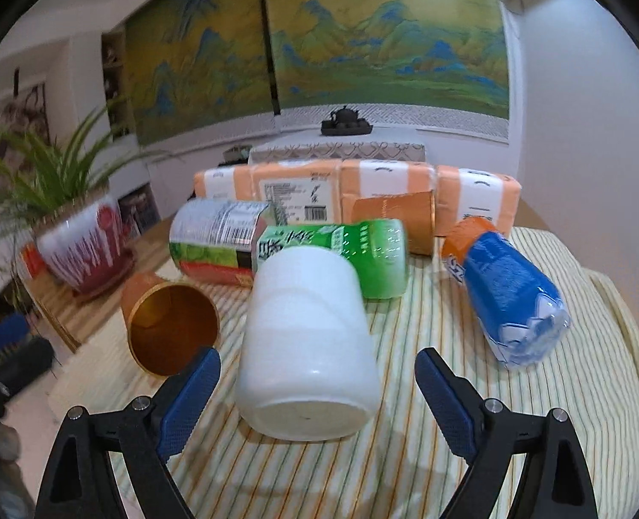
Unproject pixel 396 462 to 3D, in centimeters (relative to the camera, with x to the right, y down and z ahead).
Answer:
(4.4, 11.3, 11.0)

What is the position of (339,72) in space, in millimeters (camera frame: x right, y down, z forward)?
(127, -1176, 1343)

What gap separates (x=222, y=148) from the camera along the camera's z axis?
1.818 m

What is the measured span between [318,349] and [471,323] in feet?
0.506

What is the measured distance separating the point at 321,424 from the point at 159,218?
9.456 feet

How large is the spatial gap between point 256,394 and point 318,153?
100.9 cm

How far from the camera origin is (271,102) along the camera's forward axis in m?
1.541

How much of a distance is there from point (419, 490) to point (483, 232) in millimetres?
197

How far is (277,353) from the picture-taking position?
10.6 cm

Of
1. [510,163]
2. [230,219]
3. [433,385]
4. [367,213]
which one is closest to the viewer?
[433,385]

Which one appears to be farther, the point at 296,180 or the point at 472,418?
the point at 296,180

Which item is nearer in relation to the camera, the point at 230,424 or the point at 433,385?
the point at 433,385

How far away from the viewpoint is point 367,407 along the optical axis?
103 mm

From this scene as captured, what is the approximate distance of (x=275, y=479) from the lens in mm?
108

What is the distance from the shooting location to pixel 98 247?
0.280 meters

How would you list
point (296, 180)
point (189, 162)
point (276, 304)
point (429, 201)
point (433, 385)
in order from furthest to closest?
1. point (189, 162)
2. point (296, 180)
3. point (429, 201)
4. point (276, 304)
5. point (433, 385)

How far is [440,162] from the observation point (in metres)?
1.486

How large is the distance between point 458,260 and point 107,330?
361mm

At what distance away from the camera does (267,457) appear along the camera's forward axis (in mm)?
119

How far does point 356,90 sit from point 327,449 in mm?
1736

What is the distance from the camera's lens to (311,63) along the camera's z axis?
1.342 meters

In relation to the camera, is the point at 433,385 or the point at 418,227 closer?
the point at 433,385

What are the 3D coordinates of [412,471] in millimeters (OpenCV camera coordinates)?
(53, 117, 104)
